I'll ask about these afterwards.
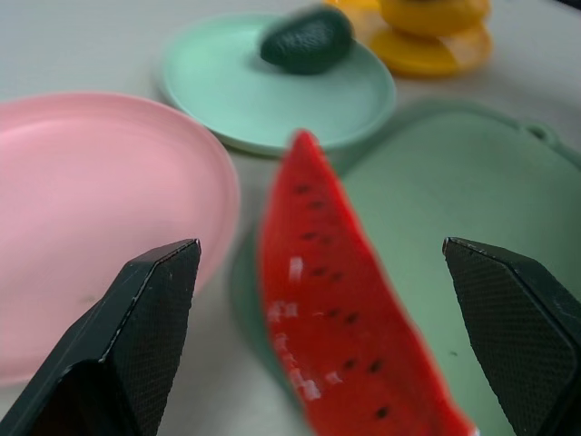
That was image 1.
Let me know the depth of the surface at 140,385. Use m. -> Estimated at 0.064 m.
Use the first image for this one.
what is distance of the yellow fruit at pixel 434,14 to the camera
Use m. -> Depth: 0.361 m.
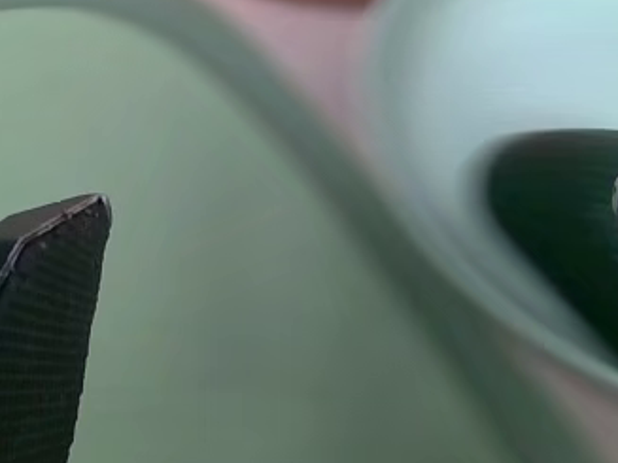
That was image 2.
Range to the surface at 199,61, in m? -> 0.238 m.
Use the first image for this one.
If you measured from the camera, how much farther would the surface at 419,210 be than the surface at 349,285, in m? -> The surface at 419,210 is 0.106 m farther back.
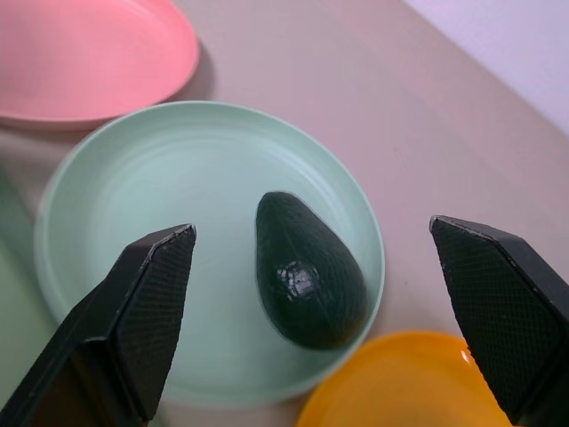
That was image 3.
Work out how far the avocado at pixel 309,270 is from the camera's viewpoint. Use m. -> That's 0.169 m.
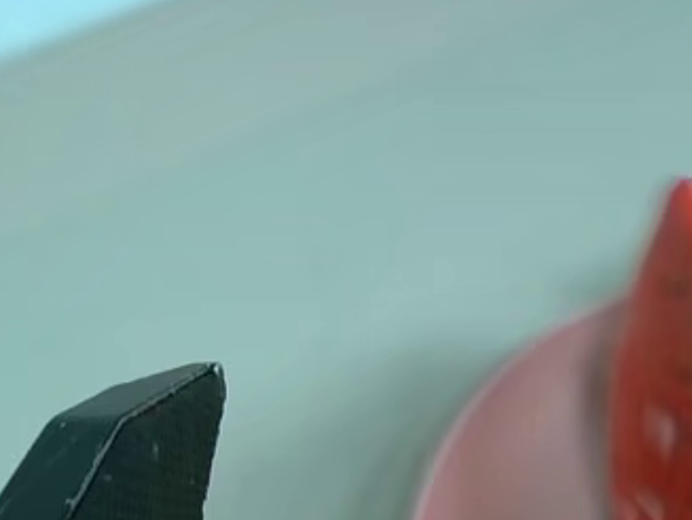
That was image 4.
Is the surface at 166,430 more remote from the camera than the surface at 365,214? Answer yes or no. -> no
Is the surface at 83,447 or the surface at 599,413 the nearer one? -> That would be the surface at 83,447.
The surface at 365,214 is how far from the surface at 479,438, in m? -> Approximately 0.132 m.
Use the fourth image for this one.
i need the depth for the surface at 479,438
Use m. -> Close to 0.239 m.
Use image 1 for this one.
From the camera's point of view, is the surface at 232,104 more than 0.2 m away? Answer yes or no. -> yes
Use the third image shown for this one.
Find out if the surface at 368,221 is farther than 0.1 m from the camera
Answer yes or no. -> yes
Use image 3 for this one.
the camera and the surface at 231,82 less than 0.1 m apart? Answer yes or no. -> no
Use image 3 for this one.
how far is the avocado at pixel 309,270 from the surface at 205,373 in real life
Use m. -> It comes to 0.068 m.
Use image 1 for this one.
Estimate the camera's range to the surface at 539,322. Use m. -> Approximately 0.063 m.
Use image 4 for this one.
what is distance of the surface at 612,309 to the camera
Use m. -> 0.248 m, roughly.
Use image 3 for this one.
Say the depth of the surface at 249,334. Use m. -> It's about 0.181 m away.
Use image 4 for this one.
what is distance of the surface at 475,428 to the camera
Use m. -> The camera is 0.239 m from the surface at 475,428.
